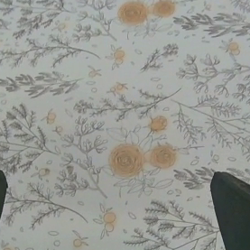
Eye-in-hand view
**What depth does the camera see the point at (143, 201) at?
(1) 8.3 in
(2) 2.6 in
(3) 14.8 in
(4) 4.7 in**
3

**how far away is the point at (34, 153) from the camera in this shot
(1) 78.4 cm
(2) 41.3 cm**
2

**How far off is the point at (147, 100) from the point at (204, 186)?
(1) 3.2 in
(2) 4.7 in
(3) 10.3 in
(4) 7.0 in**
2

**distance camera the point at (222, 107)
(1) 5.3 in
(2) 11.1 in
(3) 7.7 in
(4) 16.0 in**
4

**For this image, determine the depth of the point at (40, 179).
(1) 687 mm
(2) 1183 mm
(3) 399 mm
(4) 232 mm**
3

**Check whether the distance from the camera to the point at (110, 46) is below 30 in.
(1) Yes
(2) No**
1

